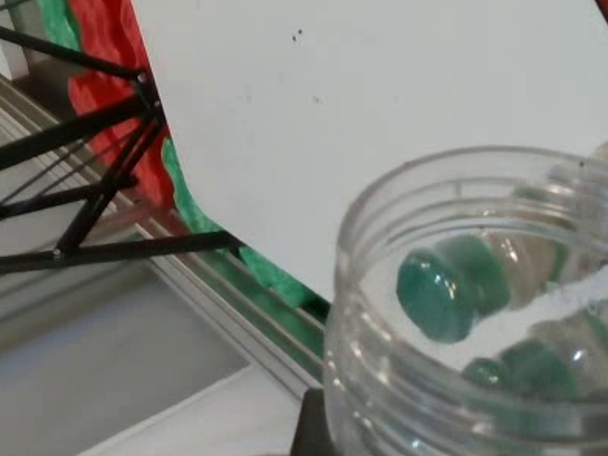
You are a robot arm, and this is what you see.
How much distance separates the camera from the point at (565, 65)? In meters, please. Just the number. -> 0.353
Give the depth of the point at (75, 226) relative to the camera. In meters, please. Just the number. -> 0.812
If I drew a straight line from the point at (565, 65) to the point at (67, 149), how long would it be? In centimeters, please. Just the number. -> 106.2
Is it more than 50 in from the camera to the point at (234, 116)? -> No.
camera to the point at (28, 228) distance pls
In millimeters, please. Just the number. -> 1271
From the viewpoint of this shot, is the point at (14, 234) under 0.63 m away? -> No.
